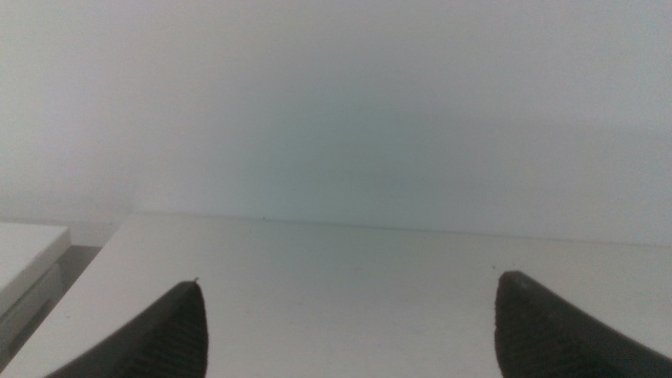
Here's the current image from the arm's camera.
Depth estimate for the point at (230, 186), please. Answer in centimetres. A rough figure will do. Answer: 64 centimetres
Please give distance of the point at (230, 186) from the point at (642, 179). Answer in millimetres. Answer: 566 millimetres
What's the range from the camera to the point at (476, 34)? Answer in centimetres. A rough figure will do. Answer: 58 centimetres
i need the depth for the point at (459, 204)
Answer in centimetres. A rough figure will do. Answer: 67 centimetres
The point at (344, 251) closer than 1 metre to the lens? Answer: yep
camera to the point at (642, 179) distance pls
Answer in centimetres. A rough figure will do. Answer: 66 centimetres
